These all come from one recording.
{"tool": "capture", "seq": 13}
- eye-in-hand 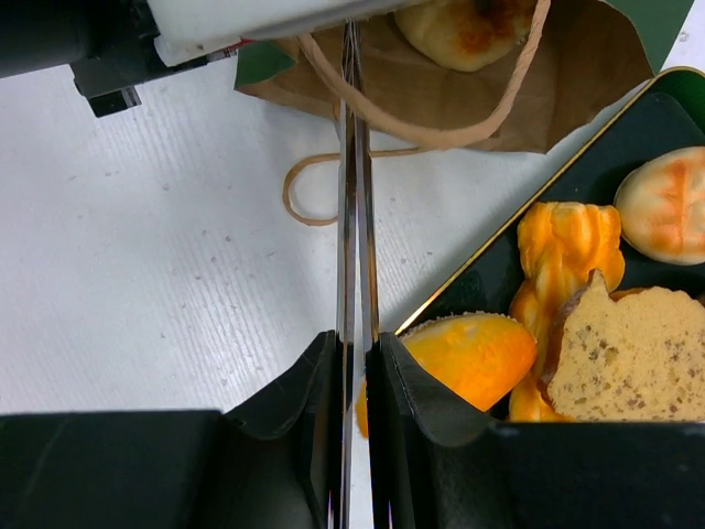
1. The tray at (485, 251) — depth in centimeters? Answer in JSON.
{"answer_cm": 29}
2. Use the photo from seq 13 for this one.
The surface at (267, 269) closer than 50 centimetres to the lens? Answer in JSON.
{"answer": true}
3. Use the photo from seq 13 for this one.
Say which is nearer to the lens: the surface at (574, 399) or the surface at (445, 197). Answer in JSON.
{"answer": "surface at (574, 399)"}
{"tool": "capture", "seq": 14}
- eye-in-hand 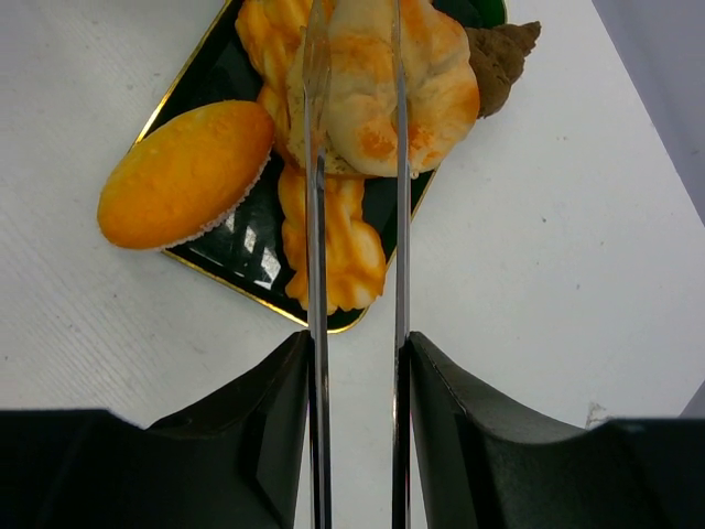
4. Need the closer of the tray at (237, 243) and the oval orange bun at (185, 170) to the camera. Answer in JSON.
{"answer": "oval orange bun"}
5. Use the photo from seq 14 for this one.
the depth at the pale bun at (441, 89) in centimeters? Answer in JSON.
{"answer_cm": 26}
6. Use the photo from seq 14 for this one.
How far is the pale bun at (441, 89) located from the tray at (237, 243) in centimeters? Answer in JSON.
{"answer_cm": 16}
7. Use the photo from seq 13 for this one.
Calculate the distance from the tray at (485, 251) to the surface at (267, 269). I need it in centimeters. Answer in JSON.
{"answer_cm": 15}
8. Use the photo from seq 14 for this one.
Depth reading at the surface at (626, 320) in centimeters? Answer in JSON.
{"answer_cm": 44}
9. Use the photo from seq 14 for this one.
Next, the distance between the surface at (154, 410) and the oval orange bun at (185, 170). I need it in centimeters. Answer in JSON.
{"answer_cm": 16}
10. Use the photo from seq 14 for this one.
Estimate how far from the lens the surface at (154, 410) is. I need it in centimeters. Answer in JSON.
{"answer_cm": 28}
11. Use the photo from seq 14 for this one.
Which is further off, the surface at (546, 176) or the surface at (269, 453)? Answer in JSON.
{"answer": "surface at (546, 176)"}
